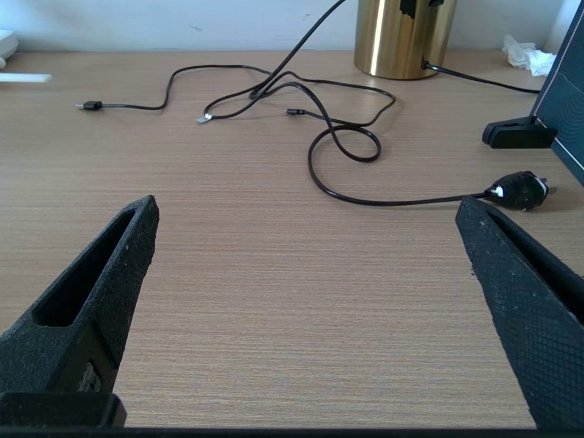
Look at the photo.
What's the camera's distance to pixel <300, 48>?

around 59.4 cm

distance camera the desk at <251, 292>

around 26.2 cm

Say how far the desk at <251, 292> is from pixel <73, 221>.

around 16.7 cm

